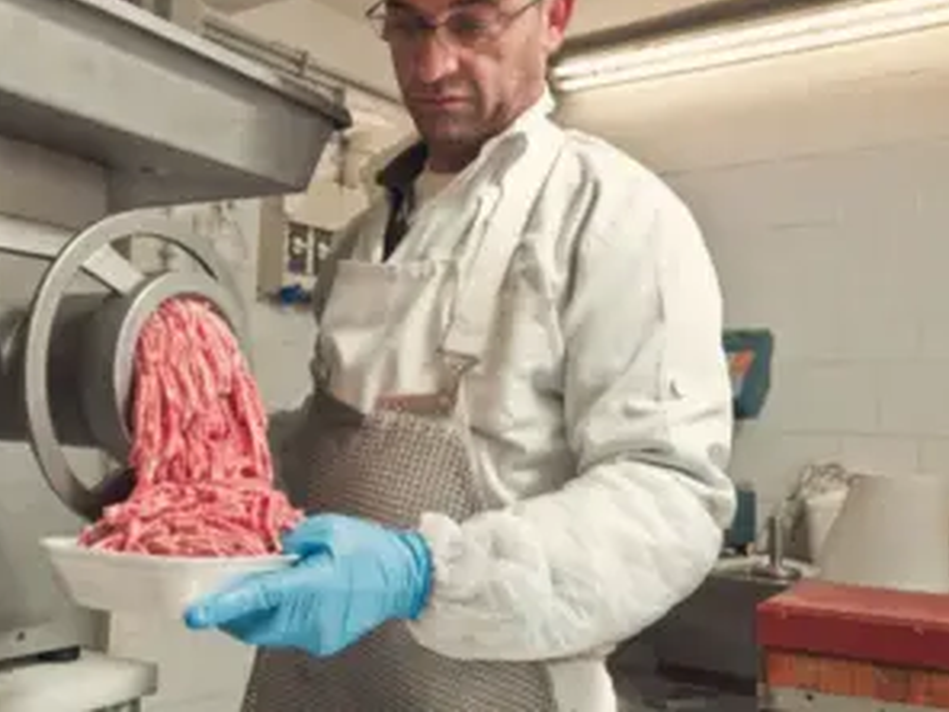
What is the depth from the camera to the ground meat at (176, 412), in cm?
102.2
